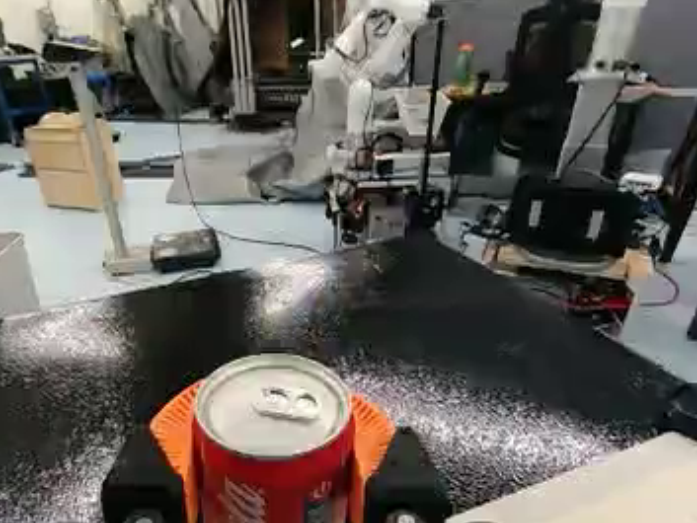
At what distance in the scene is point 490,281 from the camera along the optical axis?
0.47m

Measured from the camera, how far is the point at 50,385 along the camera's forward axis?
0.32 m

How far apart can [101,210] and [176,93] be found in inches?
188.53

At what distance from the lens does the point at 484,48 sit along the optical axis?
328.2 cm

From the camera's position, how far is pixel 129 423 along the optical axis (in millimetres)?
286

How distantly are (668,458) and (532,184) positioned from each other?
1381 mm

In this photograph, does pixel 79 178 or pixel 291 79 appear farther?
pixel 291 79

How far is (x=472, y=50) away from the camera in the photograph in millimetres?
3072

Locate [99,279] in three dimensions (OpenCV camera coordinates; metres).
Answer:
(-1.264, 0.085, 2.267)

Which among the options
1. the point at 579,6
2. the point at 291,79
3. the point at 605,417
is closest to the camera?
the point at 605,417

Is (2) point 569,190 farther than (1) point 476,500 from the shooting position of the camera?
Yes

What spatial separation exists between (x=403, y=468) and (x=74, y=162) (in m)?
3.63

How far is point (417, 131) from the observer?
8.018ft

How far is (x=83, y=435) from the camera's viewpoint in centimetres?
27.5

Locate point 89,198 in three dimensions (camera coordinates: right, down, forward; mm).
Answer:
(-1854, -459, 3259)

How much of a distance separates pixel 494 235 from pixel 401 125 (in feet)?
3.33

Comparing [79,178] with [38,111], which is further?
[38,111]

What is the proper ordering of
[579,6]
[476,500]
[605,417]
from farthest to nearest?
1. [579,6]
2. [605,417]
3. [476,500]

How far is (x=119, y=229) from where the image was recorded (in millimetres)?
2310

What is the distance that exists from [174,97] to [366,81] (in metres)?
5.91

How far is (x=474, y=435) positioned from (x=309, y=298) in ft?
0.66

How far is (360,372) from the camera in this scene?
0.34 m

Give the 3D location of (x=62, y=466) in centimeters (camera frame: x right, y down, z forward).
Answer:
(-17.4, 12.4, 25.3)
